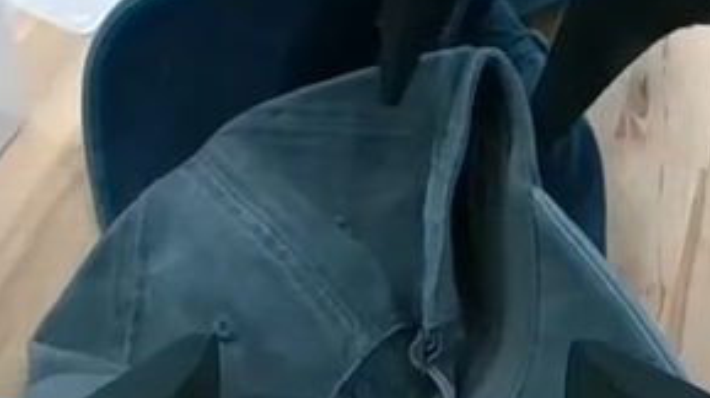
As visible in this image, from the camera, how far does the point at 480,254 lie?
0.272m

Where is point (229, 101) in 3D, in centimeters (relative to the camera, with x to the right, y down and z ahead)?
(-5.1, -3.9, 32.6)

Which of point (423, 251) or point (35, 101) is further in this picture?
point (35, 101)

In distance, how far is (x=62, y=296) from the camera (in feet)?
0.932

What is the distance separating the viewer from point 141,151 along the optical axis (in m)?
0.318

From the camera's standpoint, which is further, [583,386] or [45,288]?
[45,288]

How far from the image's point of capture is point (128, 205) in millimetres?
321

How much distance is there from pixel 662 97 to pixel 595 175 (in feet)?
0.349

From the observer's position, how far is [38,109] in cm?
35.0

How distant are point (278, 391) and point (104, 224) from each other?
0.102 m

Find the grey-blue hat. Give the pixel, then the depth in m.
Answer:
(308, 283), 0.281 m

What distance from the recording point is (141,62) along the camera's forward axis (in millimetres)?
306

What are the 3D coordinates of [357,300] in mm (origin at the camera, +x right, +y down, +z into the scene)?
(1, 37, 288)

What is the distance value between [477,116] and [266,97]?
4.03 inches

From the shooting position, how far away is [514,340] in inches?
10.66

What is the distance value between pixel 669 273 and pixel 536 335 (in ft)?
0.415

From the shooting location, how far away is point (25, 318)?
296 mm

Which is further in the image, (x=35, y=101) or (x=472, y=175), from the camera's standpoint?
(x=35, y=101)
